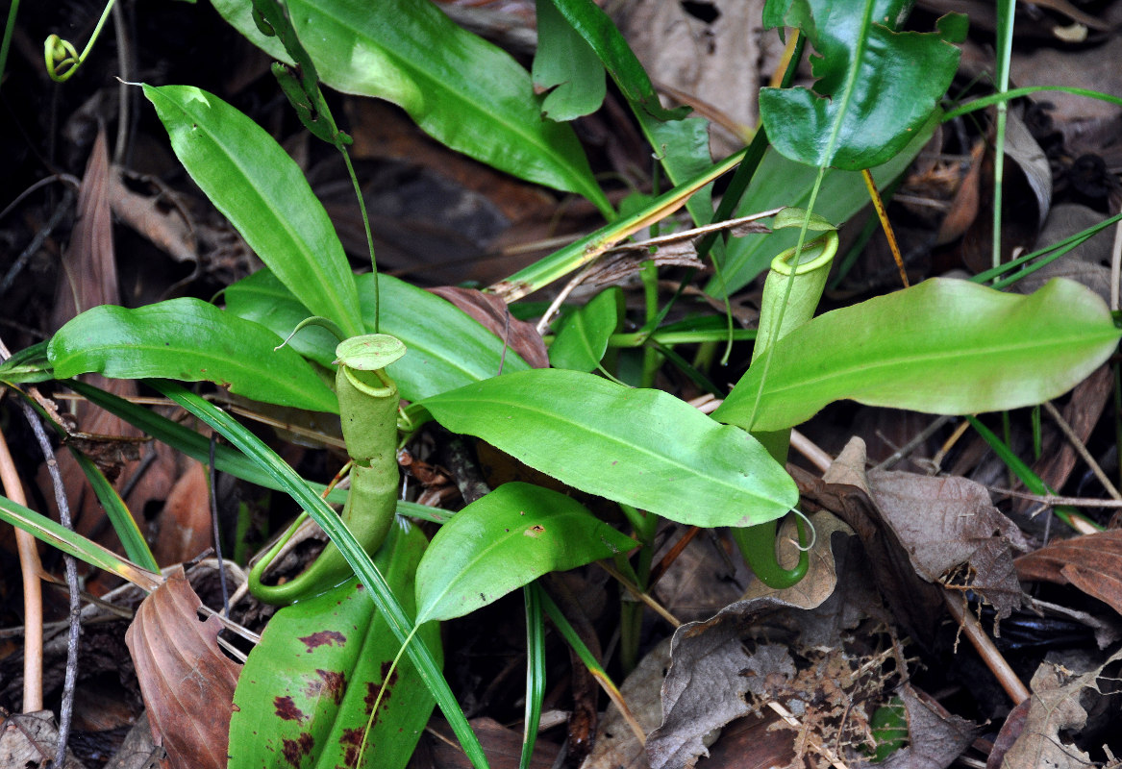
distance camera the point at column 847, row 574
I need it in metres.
approx. 0.345 metres

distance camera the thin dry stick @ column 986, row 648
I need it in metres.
approx. 0.336 metres

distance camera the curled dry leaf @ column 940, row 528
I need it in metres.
approx. 0.342 metres

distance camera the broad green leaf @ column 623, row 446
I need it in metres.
approx. 0.282 metres

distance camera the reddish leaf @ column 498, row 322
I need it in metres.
approx. 0.383 metres

